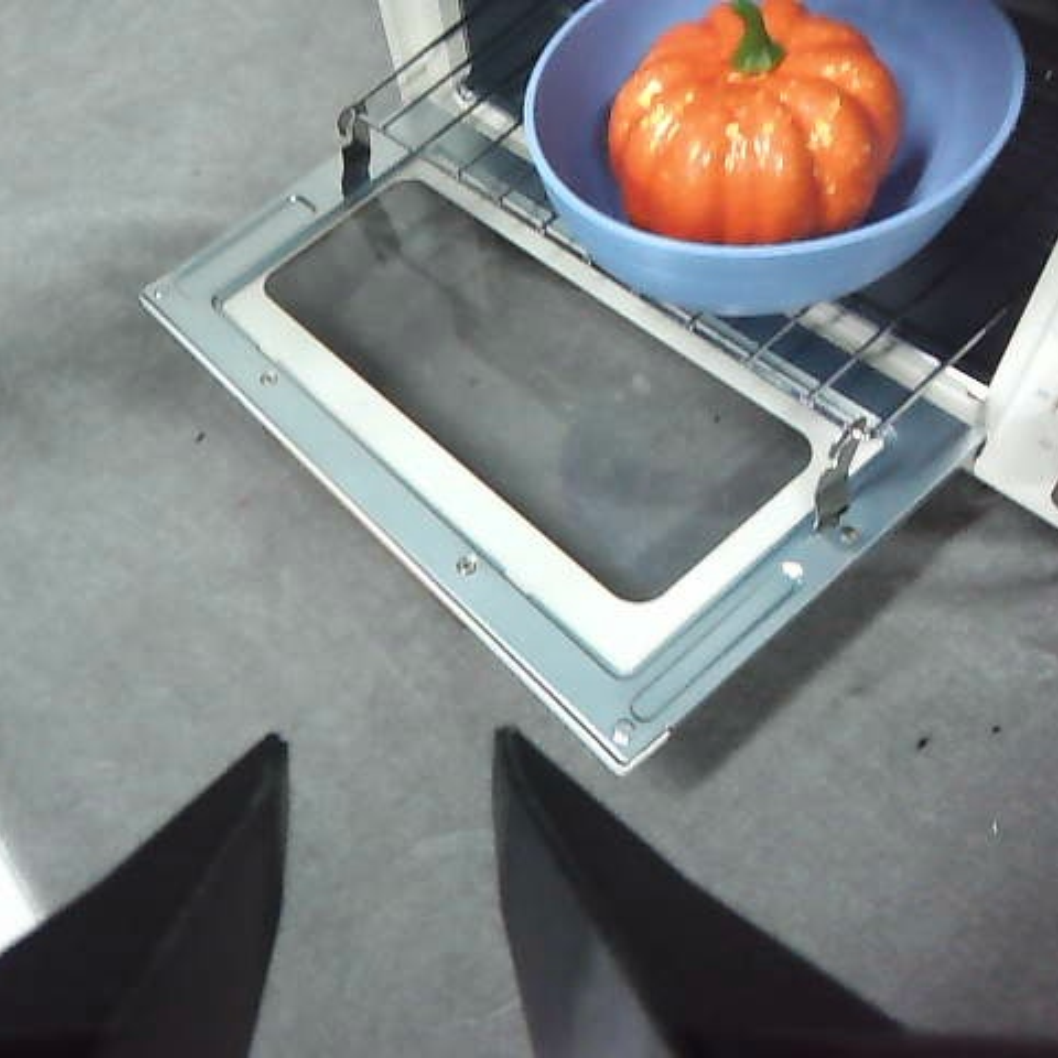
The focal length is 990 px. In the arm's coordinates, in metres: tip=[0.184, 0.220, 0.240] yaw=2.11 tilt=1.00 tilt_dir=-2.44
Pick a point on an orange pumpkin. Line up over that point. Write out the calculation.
Orange pumpkin: pixel (752, 122)
Where the gripper would land: (558, 1033)
Gap right in the picture ~ 0.085 m
Gap up in the picture ~ 0.205 m
Picture right, in the arm's axes = (cos(yaw), sin(yaw)) = (cos(2.11), sin(2.11)) = (-0.513, 0.858)
Picture up, in the arm's axes = (-sin(yaw), cos(yaw)) = (-0.858, -0.513)
Move = gap right * picture right + gap up * picture up = 0.085 * (-0.513, 0.858) + 0.205 * (-0.858, -0.513) = (-0.219, -0.032) m
New position = tip + move = (0.184, 0.220) + (-0.219, -0.032) = (-0.035, 0.188) m
Length of the move = sqrt((-0.219)**2 + (-0.032)**2) = 0.221 m
Lined up before moving (within 0.02 m)? 0.221 >= 0.02, so no
